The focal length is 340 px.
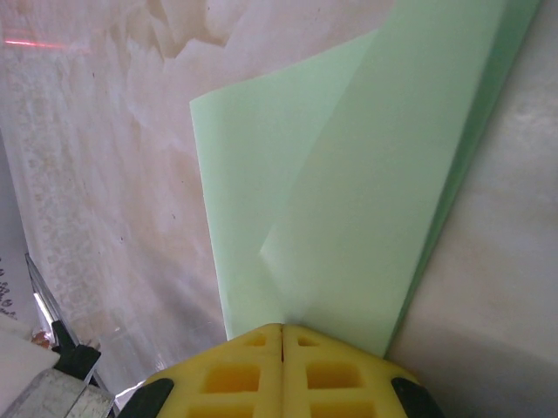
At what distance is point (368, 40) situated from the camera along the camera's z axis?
0.060m

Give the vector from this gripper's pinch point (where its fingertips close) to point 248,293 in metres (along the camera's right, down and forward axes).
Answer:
(-0.010, -0.011, 0.009)

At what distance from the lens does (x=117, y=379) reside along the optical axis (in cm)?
27.0

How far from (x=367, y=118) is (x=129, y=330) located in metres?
0.206

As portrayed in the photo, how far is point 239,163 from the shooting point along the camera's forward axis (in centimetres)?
9.3

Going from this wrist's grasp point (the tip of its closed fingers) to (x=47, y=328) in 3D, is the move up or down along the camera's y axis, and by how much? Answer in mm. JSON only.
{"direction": "down", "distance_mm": 150}

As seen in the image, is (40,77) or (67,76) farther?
(40,77)

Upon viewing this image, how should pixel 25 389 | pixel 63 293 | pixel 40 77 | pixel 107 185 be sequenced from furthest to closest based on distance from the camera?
pixel 63 293, pixel 40 77, pixel 107 185, pixel 25 389

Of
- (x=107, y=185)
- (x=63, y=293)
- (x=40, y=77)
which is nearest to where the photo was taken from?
(x=107, y=185)

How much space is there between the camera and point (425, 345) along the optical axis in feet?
0.213

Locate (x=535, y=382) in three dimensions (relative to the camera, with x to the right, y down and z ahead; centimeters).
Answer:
(4.0, 2.6, 5.2)

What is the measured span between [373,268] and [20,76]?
0.356 meters

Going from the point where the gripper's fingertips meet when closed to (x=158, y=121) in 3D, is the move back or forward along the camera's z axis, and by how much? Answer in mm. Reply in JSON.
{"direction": "forward", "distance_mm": 31}

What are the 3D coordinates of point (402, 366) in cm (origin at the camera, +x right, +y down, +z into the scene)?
(2.5, 3.1, 7.0)

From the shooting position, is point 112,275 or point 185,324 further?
point 112,275

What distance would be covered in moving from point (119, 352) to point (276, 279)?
0.206 meters

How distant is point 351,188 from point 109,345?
26.7cm

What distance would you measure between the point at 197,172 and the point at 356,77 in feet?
0.213

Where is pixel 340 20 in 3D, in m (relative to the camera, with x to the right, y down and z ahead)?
(0.011, -0.036, 0.063)

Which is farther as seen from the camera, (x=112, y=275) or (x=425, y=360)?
(x=112, y=275)

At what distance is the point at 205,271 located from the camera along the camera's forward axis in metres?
0.123

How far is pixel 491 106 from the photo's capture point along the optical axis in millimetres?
49

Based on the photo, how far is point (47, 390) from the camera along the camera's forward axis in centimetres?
9.6

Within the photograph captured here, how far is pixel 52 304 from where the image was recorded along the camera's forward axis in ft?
1.515

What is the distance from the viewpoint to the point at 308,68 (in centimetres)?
7.1

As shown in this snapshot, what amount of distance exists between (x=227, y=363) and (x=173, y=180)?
0.076 metres

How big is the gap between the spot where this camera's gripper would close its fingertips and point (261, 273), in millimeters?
19
